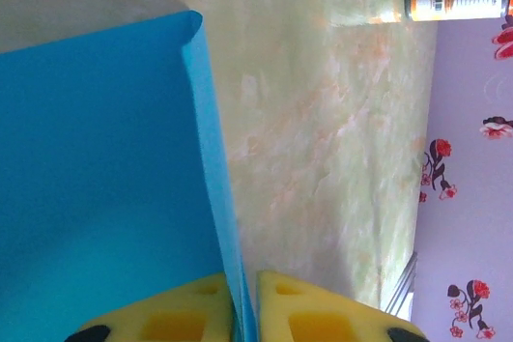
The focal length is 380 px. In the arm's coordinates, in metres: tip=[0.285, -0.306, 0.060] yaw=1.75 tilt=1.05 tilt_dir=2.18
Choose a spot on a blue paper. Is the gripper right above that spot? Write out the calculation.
Blue paper: pixel (82, 204)
Going straight down, the gripper lands at: (138, 232)
Offset right in the picture ≈ -0.017 m
Offset up in the picture ≈ 0.012 m
Picture right, in the arm's axes = (cos(yaw), sin(yaw)) = (cos(1.75), sin(1.75)) = (-0.178, 0.984)
Picture up, in the arm's axes = (-sin(yaw), cos(yaw)) = (-0.984, -0.178)
Move = offset right * picture right + offset up * picture up = -0.017 * (-0.178, 0.984) + 0.012 * (-0.984, -0.178) = (-0.009, -0.019) m
New position = tip + move = (0.285, -0.306) + (-0.009, -0.019) = (0.276, -0.325) m
Distance to move = sqrt((-0.009)^2 + (-0.019)^2) = 0.021 m
Lined up (within 0.02 m)? 0.021 >= 0.02, so no
